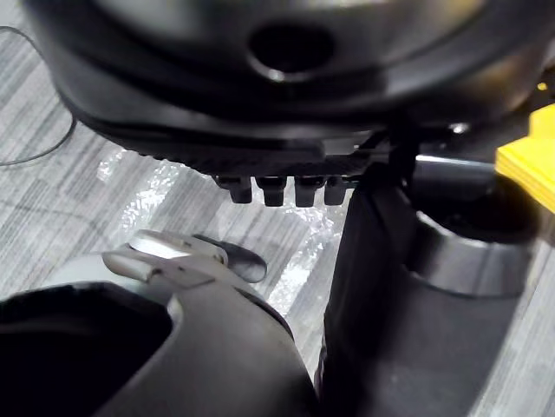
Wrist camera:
how about pixel column 243, row 228, is it farther than 300 millimeters from the camera
A. Yes
B. No
=> A
I'd like the distance from the camera to pixel column 270, row 365.
A. 169 millimeters
B. 542 millimeters
C. 303 millimeters
D. 94 millimeters
=> D
What is the distance between the camera and pixel column 54, row 262?
A. 570 millimeters
B. 1132 millimeters
=> A
Let me know the depth of pixel column 44, row 73.
A. 585 millimeters
B. 1223 millimeters
=> A
Which is farther from the spot the photo was taken from, pixel column 26, row 136 or pixel column 201, row 307?
A. pixel column 26, row 136
B. pixel column 201, row 307
=> A
Please tell me the depth of pixel column 235, row 356 as seen from the camera.
A. 52 millimeters
B. 86 millimeters
=> B
